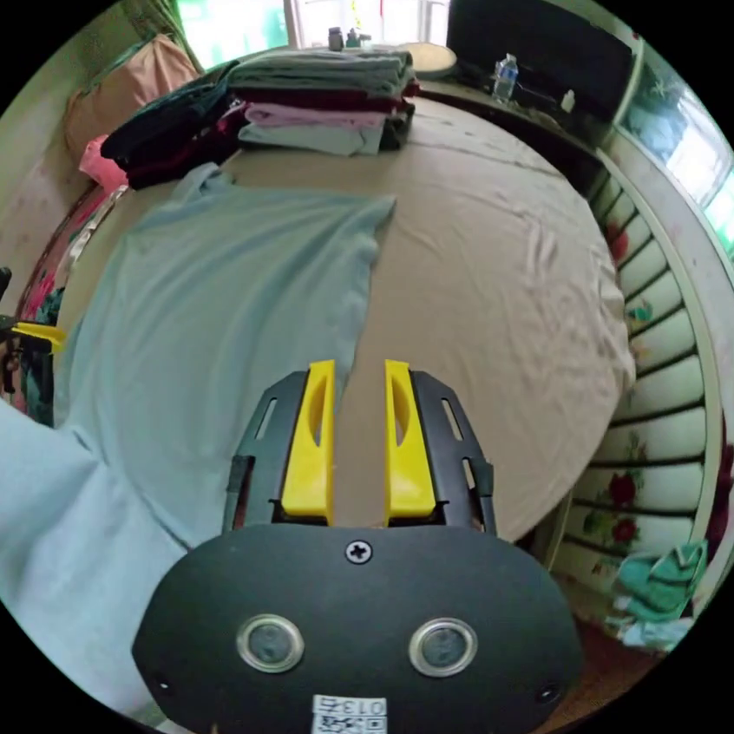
**Question:** If I'm looking through this camera, how far away is the spot at <251, 255>? I need it in centimetres. Digits only.
**Answer:** 26.4

**Question:** How much farther off is the spot at <217, 264> than the spot at <290, 536>? I need it in centimetres. Digits only.
**Answer:** 21.6

**Question:** Which is further off, the spot at <158, 297> or the spot at <232, 436>?
**Answer:** spot at <158, 297>

**Question:** farther from camera: the spot at <357, 219> than the spot at <519, 503>?
**Answer:** yes

**Question:** Tell me how far it is between the spot at <519, 503> and the spot at <232, 436>. I need it in centimetres. Digits only.
**Answer:** 28.6

